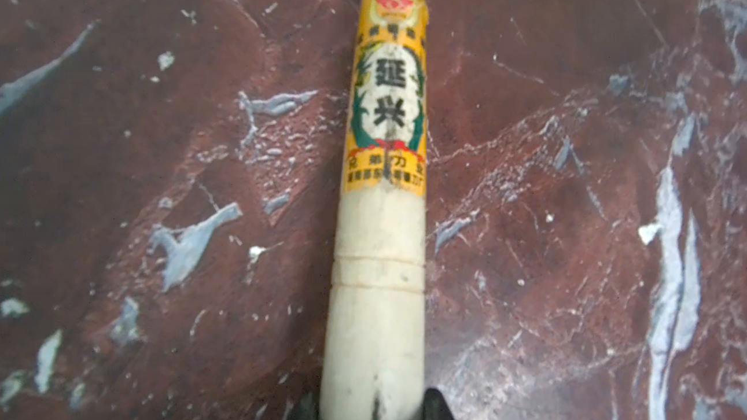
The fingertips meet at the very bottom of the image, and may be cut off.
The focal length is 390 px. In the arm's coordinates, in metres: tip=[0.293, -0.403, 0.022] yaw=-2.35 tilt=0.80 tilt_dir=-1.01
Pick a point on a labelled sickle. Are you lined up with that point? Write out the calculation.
Labelled sickle: pixel (374, 297)
Where the gripper would land if it went straight down: (368, 405)
Gap right in the picture ≈ -0.002 m
Gap up in the picture ≈ 0.023 m
Picture right, in the arm's axes = (cos(yaw), sin(yaw)) = (cos(-2.35), sin(-2.35)) = (-0.703, -0.711)
Picture up, in the arm's axes = (-sin(yaw), cos(yaw)) = (0.711, -0.703)
Move = gap right × picture right + gap up × picture up = -0.002 × (-0.703, -0.711) + 0.023 × (0.711, -0.703) = (0.018, -0.015) m
New position = tip + move = (0.293, -0.403) + (0.018, -0.015) = (0.311, -0.418) m
Length of the move = √(0.018² + (-0.015)²) = 0.023 m
Lined up (within 0.02 m)? 0.023 ≥ 0.02, so no
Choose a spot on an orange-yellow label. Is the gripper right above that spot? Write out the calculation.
Orange-yellow label: pixel (385, 91)
Where the gripper would land if it went straight down: (368, 405)
Gap right in the picture ≈ 0.002 m
Gap up in the picture ≈ 0.074 m
Picture right, in the arm's axes = (cos(yaw), sin(yaw)) = (cos(-2.35), sin(-2.35)) = (-0.703, -0.711)
Picture up, in the arm's axes = (-sin(yaw), cos(yaw)) = (0.711, -0.703)
Move = gap right × picture right + gap up × picture up = 0.002 × (-0.703, -0.711) + 0.074 × (0.711, -0.703) = (0.051, -0.053) m
New position = tip + move = (0.293, -0.403) + (0.051, -0.053) = (0.344, -0.456) m
Length of the move = √(0.051² + (-0.053)²) = 0.074 m
Lined up (within 0.02 m)? 0.074 ≥ 0.02, so no
